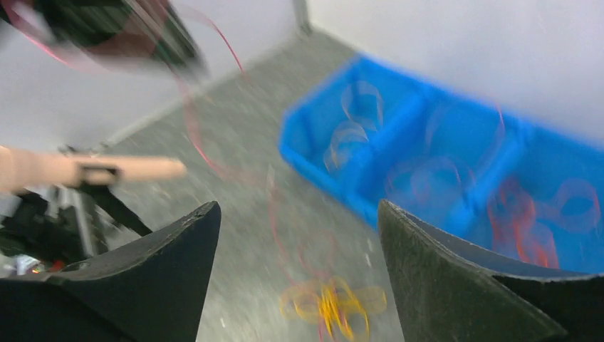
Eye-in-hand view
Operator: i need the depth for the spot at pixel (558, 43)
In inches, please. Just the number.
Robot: 16.6
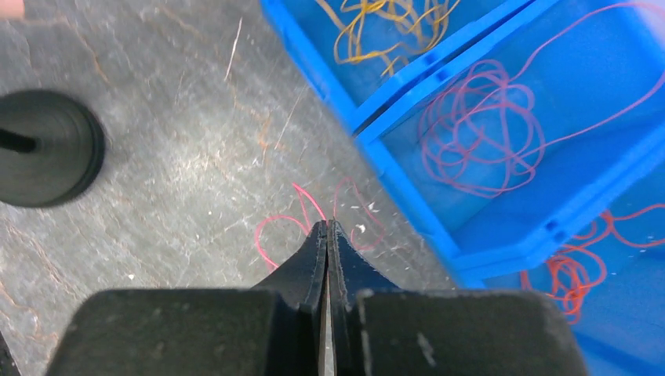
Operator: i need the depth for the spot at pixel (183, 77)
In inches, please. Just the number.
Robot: 13.8
